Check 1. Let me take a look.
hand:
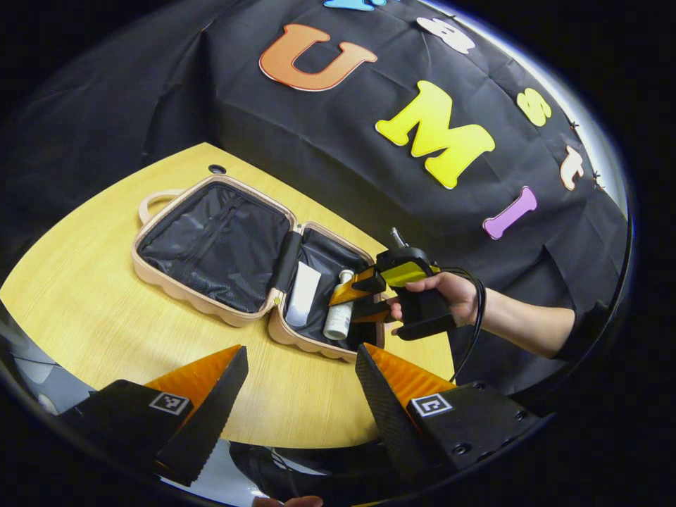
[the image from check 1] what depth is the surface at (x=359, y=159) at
23.2 in
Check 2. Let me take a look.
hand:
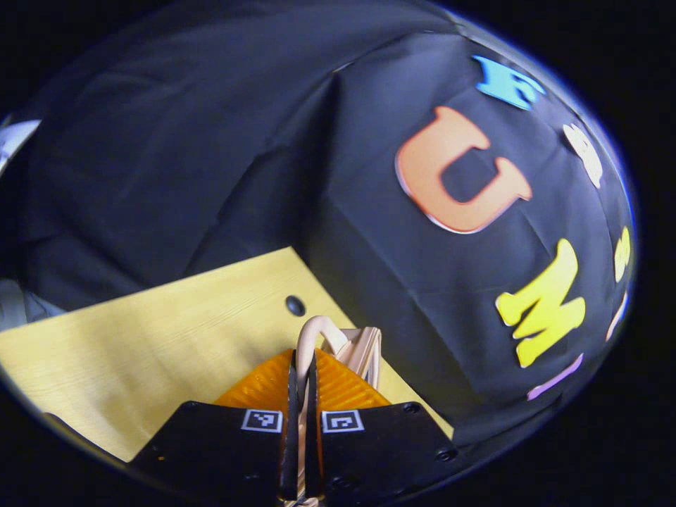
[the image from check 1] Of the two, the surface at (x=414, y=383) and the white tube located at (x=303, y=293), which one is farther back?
The white tube located at (x=303, y=293)
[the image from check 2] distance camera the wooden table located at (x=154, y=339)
6.9 in
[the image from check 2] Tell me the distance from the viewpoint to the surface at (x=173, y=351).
7.4 in
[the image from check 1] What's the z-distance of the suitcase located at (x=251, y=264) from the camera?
13.1 in
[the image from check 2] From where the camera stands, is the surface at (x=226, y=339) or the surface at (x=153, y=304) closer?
The surface at (x=153, y=304)
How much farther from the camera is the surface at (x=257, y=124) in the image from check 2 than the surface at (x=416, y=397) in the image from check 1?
11.0 in
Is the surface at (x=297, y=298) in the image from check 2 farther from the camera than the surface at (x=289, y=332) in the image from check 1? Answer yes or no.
Yes
